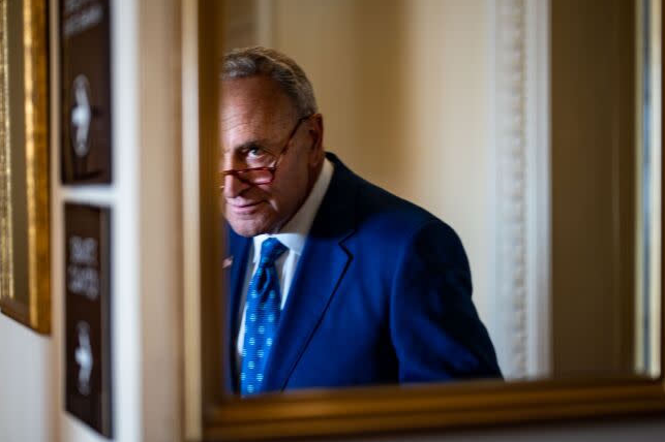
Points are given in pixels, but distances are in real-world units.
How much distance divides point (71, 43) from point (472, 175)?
0.64 meters

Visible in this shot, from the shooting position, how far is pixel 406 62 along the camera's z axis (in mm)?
1619

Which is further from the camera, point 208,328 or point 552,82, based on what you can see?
point 552,82

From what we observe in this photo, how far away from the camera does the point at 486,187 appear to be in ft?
5.39

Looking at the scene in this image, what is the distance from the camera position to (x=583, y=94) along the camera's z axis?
1642mm

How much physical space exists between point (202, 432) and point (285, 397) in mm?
127

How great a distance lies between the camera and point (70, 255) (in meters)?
1.54

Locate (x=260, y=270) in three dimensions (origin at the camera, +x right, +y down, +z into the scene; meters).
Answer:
(-0.11, 0.07, 1.54)

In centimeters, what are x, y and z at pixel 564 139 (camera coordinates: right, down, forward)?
(37, -13, 165)

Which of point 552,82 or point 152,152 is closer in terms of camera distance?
point 152,152

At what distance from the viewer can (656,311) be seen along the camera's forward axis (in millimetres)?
1622

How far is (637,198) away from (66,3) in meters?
0.93

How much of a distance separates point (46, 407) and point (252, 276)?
48cm

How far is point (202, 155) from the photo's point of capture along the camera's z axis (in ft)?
4.50

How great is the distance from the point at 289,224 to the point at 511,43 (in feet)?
1.50

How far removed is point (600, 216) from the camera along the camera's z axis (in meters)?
1.63

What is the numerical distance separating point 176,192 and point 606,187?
69cm

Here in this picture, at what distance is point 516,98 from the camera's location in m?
1.64

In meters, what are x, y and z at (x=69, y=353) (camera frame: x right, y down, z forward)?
(-0.40, 0.20, 1.55)

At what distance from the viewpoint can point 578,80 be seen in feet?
5.40
